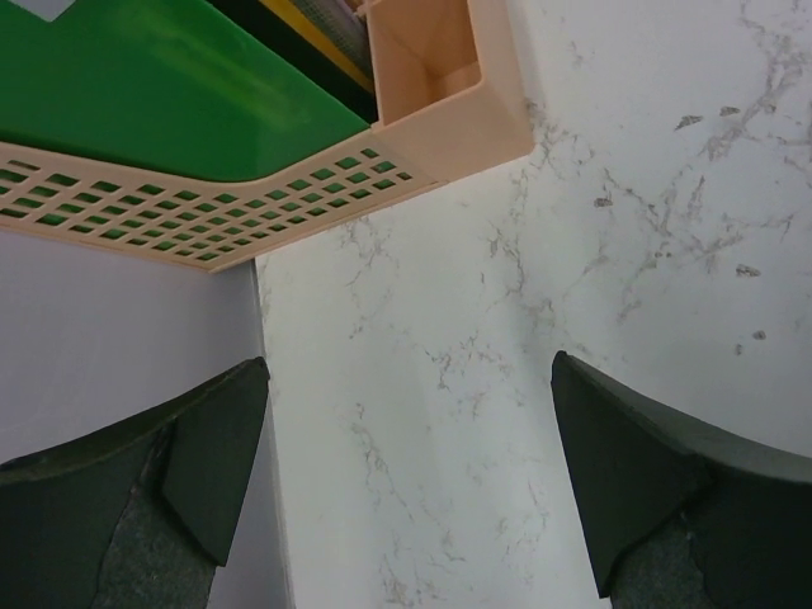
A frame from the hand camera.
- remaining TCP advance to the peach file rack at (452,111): 17.2 centimetres
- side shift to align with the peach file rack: 2.3 centimetres right
